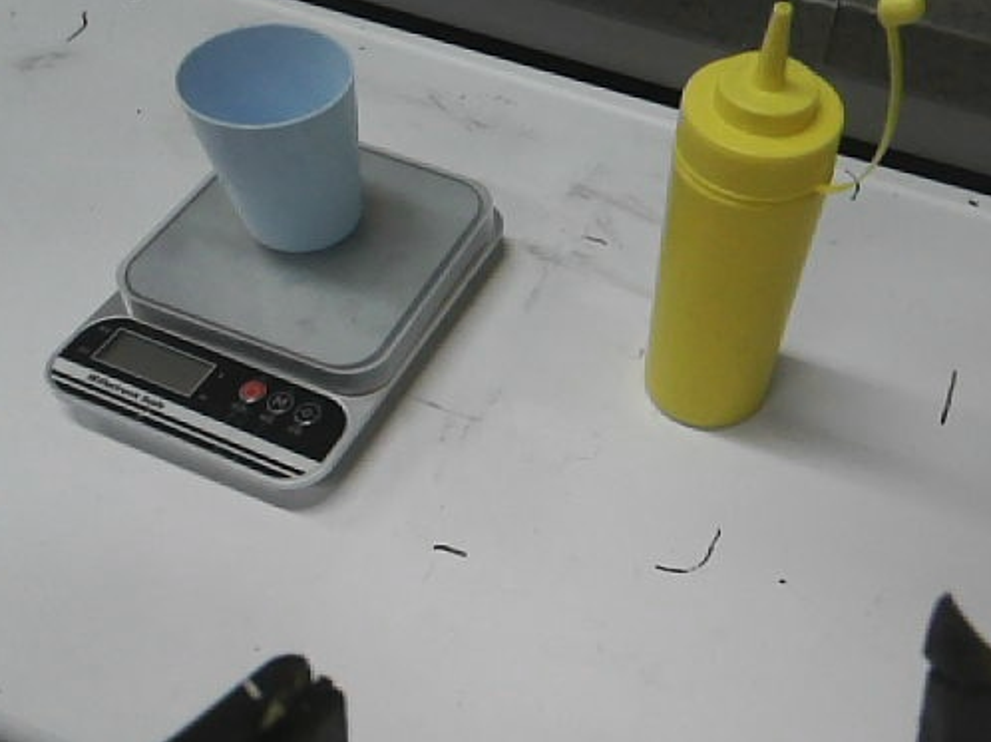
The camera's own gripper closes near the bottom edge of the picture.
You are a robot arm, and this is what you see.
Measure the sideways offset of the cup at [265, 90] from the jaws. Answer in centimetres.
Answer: That's 16.4 centimetres to the left.
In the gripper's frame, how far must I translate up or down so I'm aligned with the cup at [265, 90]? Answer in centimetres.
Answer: The gripper should go 6.7 centimetres up.
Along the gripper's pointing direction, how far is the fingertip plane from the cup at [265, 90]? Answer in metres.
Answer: Around 0.387 metres forward.
